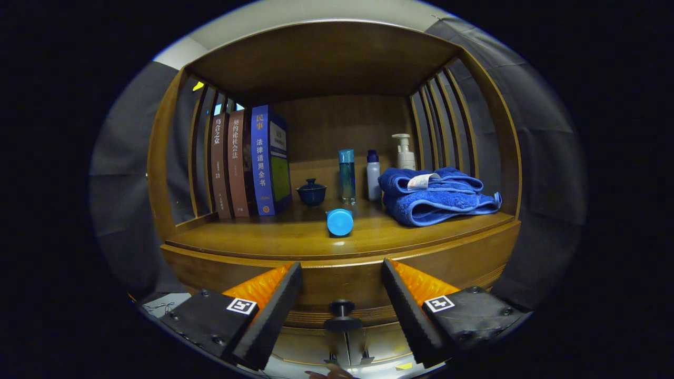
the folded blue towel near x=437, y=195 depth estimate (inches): 7.7
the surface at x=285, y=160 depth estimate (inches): 17.0
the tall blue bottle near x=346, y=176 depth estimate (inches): 15.5
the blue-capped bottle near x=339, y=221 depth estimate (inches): 7.7
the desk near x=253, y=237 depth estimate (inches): 7.9
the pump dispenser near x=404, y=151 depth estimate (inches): 15.4
